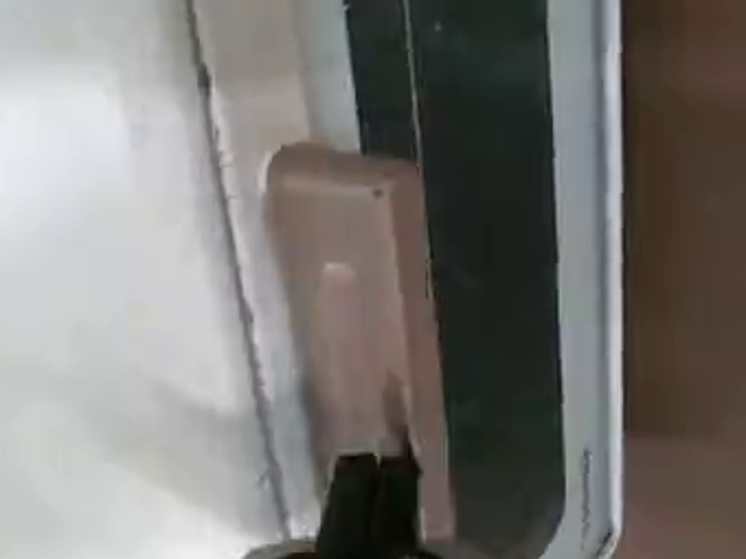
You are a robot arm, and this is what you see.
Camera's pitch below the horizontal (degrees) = 42
